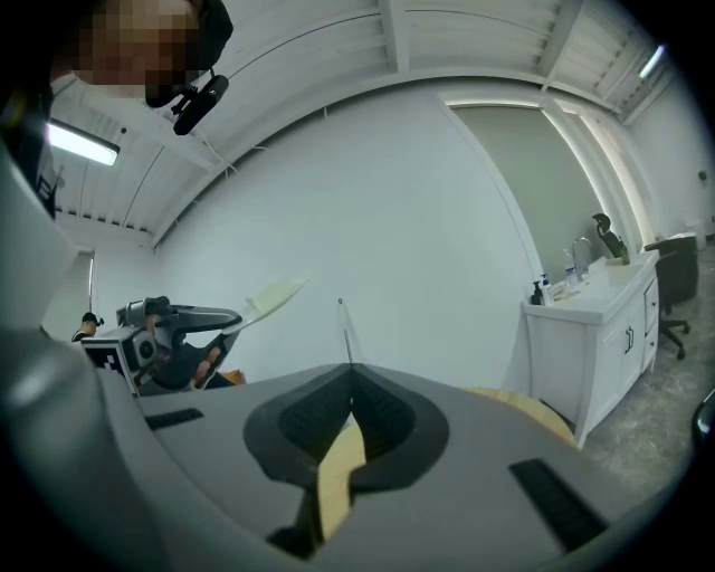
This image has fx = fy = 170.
Which one is closer to the lens, the spot at pixel (225, 180) or the spot at pixel (314, 181), in this image? Reply in plain English. Answer: The spot at pixel (314, 181) is nearer the lens.
What's the camera depth reading for the spot at pixel (266, 241)? Reply in plain English. Answer: I'd say 1.145 meters.
What is the depth value of the spot at pixel (324, 165)? Reply in plain English. Answer: 1.068 meters, roughly.
